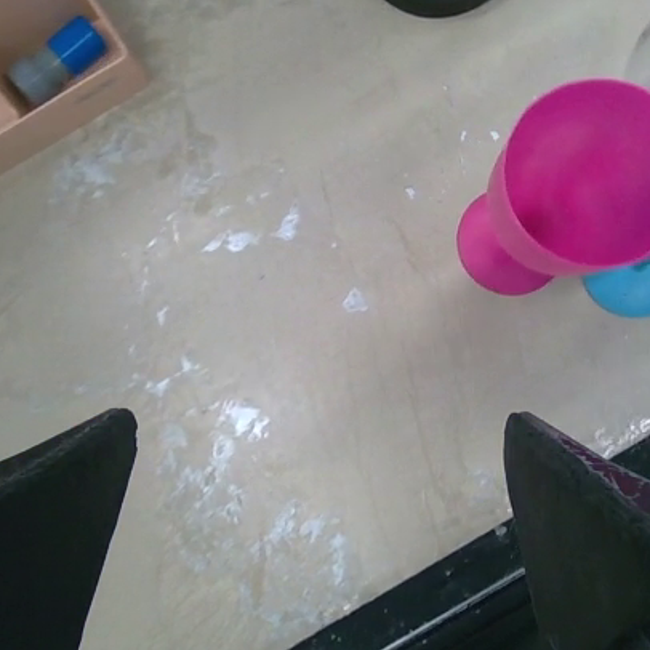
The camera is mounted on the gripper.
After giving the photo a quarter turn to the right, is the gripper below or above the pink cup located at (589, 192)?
Above.
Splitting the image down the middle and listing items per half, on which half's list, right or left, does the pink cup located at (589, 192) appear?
Right.
